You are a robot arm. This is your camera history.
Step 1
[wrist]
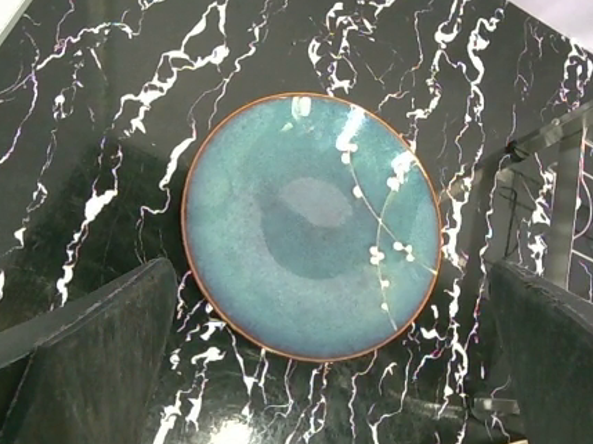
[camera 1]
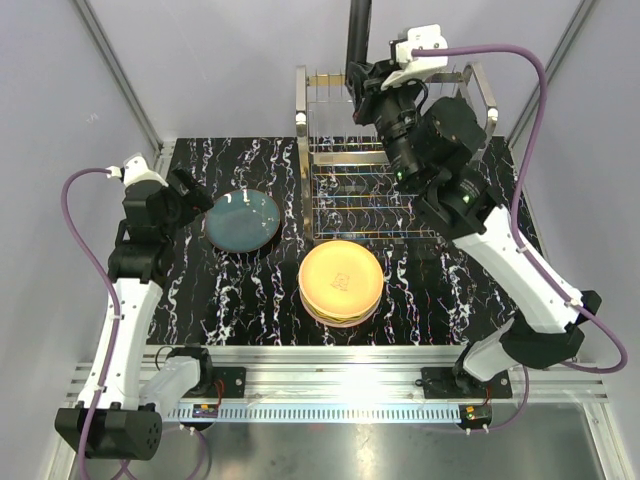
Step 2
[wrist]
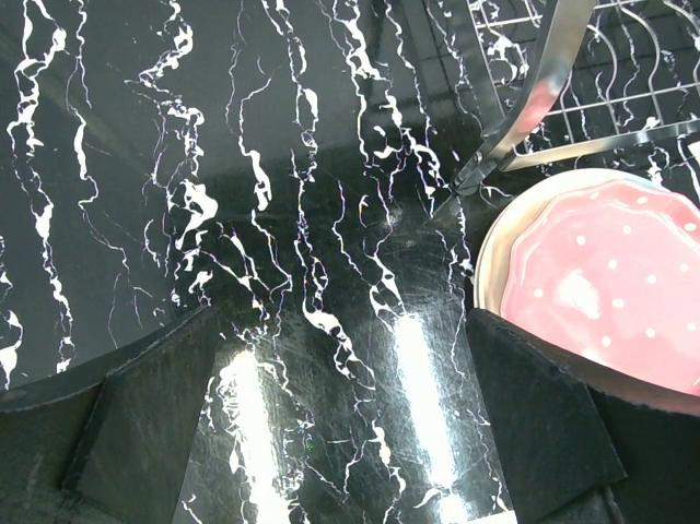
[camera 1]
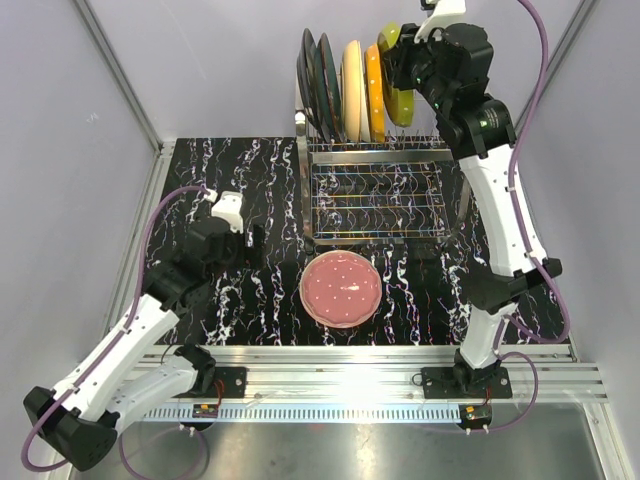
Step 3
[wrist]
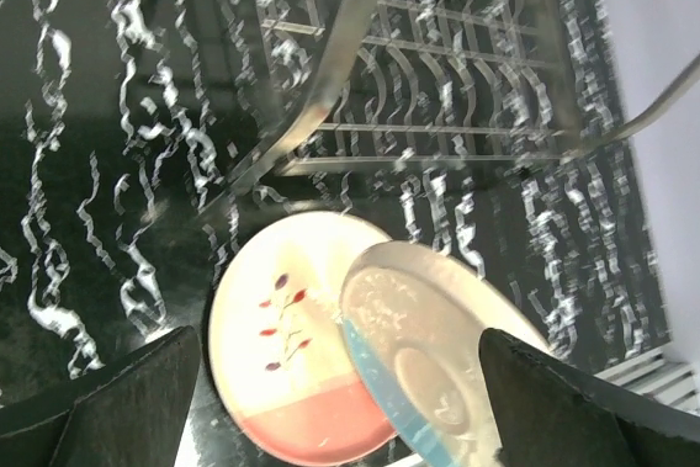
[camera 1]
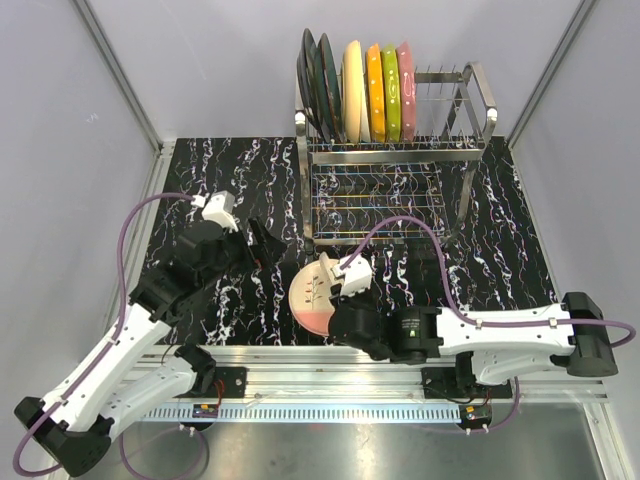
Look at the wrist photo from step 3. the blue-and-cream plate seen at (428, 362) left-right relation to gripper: Right.
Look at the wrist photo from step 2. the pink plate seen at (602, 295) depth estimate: 0.33 m.
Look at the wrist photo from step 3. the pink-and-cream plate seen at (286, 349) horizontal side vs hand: Left.
